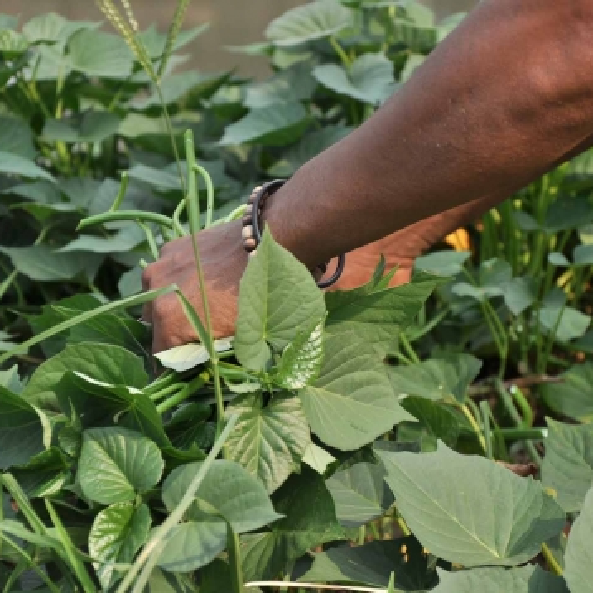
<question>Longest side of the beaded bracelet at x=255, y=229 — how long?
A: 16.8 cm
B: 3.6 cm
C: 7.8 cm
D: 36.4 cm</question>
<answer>C: 7.8 cm</answer>
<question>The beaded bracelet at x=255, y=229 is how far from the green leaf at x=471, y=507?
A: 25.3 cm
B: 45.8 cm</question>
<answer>A: 25.3 cm</answer>
